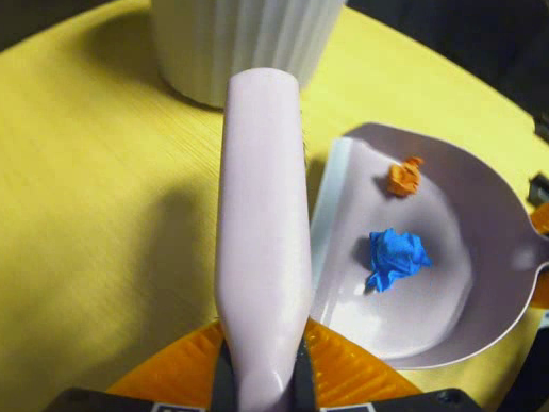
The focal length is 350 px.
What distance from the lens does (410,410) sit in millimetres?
71

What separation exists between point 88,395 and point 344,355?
8.7 centimetres

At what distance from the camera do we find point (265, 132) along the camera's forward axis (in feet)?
0.452

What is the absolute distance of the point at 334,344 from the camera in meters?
0.121

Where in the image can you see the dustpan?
(430, 257)

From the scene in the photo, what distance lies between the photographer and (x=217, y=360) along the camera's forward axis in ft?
0.357

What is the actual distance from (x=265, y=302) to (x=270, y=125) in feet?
0.266

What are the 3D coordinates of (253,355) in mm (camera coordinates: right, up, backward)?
(-6, -57, -104)

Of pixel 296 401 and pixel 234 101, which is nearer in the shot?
pixel 296 401

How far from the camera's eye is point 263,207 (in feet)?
0.409

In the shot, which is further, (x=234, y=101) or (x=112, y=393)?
(x=234, y=101)

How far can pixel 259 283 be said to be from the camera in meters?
0.114

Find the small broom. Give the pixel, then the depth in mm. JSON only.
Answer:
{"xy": [260, 203], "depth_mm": 125}

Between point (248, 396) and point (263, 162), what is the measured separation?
98mm

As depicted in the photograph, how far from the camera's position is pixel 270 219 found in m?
0.123

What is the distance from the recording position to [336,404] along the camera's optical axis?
0.085 metres

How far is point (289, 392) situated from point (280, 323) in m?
0.028

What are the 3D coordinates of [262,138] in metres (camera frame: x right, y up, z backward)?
(-0.005, 0.031, -0.136)
